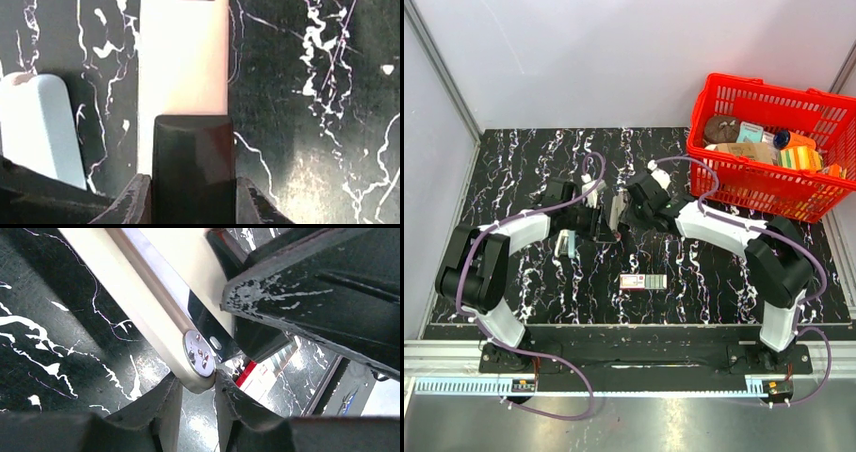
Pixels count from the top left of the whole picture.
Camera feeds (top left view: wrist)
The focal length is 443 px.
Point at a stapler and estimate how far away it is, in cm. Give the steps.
Pixel: (185, 29)
Opposite edges: (139, 93), (226, 93)
Span in pixels = 226 − 139 = 87 px
Actual span ≈ 2.7 cm
Distance = focal length × actual span ÷ span in pixels = 443 × 2.7 ÷ 87 = 13.7 cm
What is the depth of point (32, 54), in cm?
30.5
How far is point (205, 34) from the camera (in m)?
0.135
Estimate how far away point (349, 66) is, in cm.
20.4
